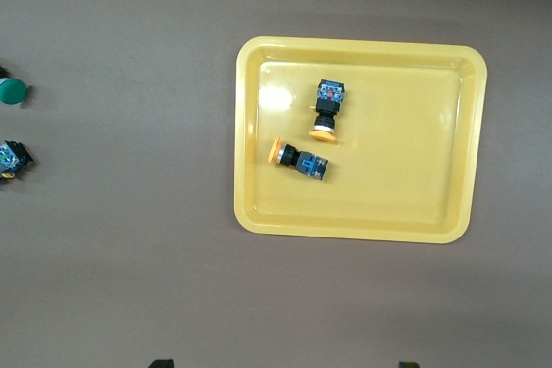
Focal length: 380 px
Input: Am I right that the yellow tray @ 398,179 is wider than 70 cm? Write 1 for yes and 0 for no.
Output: 0
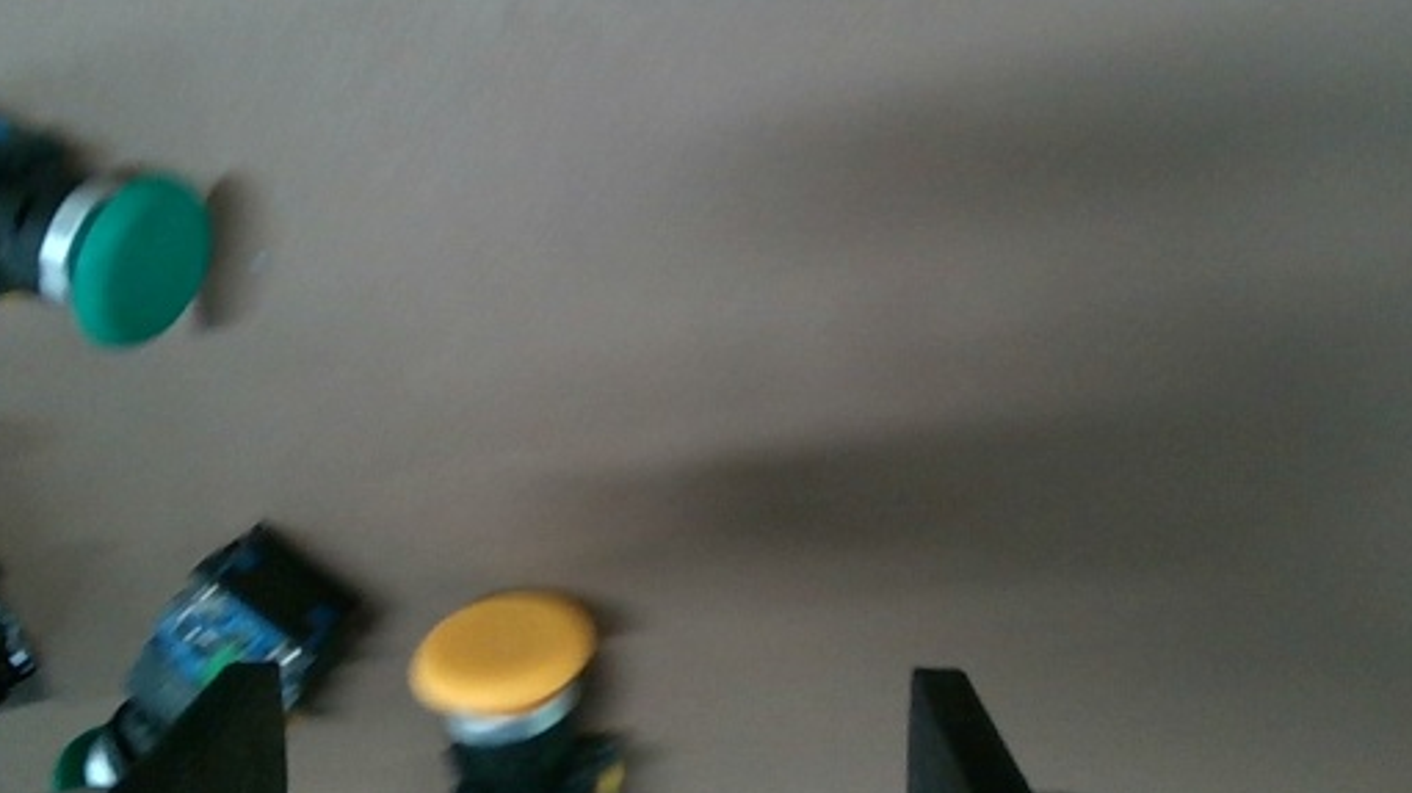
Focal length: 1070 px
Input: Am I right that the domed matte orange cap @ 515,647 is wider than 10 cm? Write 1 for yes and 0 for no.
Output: 0
